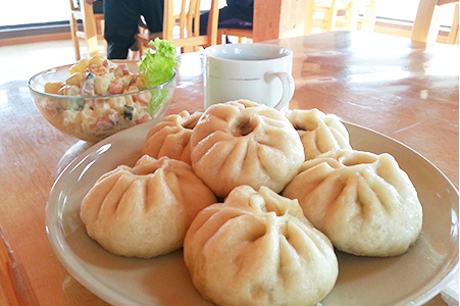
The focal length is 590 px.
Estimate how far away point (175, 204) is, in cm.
38.6
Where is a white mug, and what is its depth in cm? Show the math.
Pixel: (249, 74)
Edges: (205, 71), (292, 77)
Apparent span = sqrt((292 - 205)**2 + (77 - 71)**2) = 87 px
Real span ~ 7.5 cm
Distance = focal length * real span / apparent span = 590 * 7.5 / 87 = 50.9 cm
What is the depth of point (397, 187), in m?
0.383
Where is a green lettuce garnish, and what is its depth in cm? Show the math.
Pixel: (158, 62)
Edges: (150, 87), (165, 40)
Apparent span = sqrt((165 - 150)**2 + (87 - 40)**2) = 49 px
Real span ~ 4.5 cm
Distance = focal length * real span / apparent span = 590 * 4.5 / 49 = 54.2 cm
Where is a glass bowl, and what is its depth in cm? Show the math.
Pixel: (98, 107)
Edges: (35, 103), (167, 106)
Apparent span = sqrt((167 - 35)**2 + (106 - 103)**2) = 132 px
Real span ~ 11.3 cm
Distance = focal length * real span / apparent span = 590 * 11.3 / 132 = 50.5 cm
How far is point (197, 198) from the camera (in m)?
0.392
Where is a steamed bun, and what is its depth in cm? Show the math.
Pixel: (359, 202)
Edges: (300, 171), (419, 232)
Apparent span = sqrt((419 - 300)**2 + (232 - 171)**2) = 134 px
Real span ~ 8.7 cm
Distance = focal length * real span / apparent span = 590 * 8.7 / 134 = 38.3 cm
